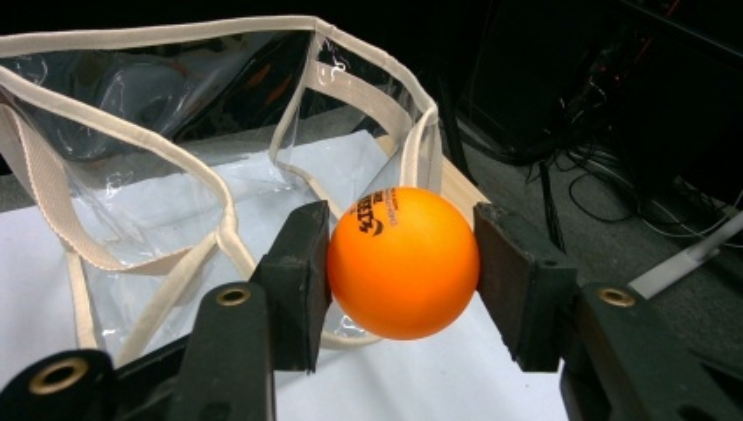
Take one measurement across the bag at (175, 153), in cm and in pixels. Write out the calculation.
Real span: about 24.7 cm
Edge pixels: (41, 209), (396, 63)
Span in pixels = sqrt((396 - 41)^2 + (209 - 63)^2) = 384 px
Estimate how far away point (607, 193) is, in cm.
156.8
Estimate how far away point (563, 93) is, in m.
1.531
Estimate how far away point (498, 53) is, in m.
1.426
